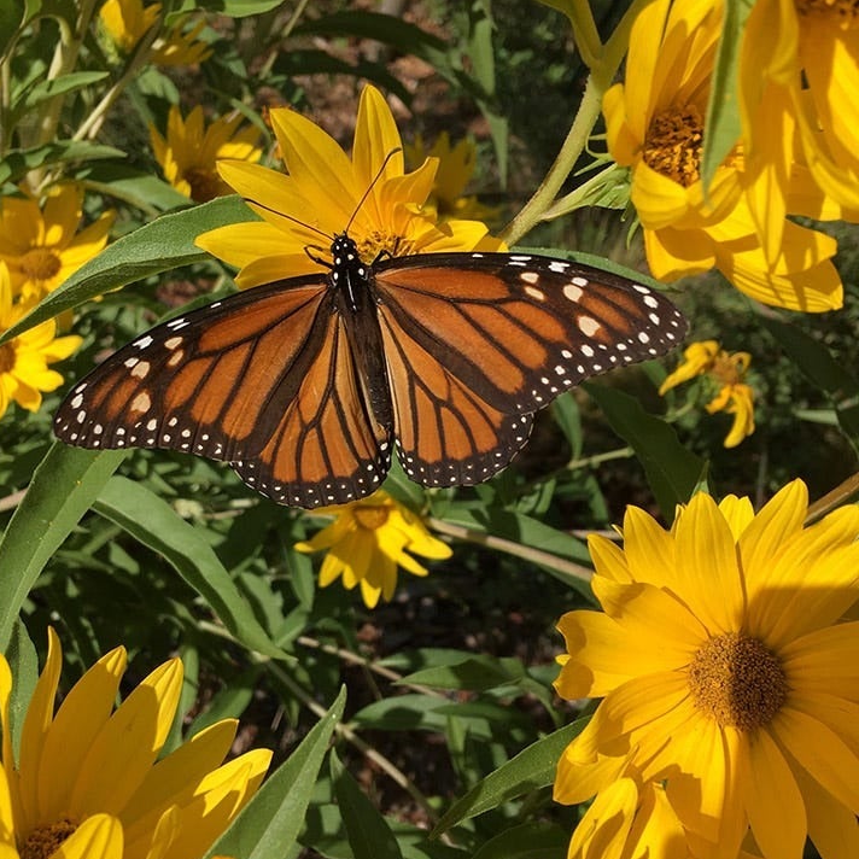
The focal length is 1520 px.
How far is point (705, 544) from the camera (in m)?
0.219
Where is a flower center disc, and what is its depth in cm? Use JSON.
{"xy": [737, 682], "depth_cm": 22.7}
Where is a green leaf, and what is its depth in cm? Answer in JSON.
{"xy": [138, 258], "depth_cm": 20.3}
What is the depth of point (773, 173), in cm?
18.1
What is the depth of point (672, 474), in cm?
24.8
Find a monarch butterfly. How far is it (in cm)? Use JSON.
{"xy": [368, 372], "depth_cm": 25.6}
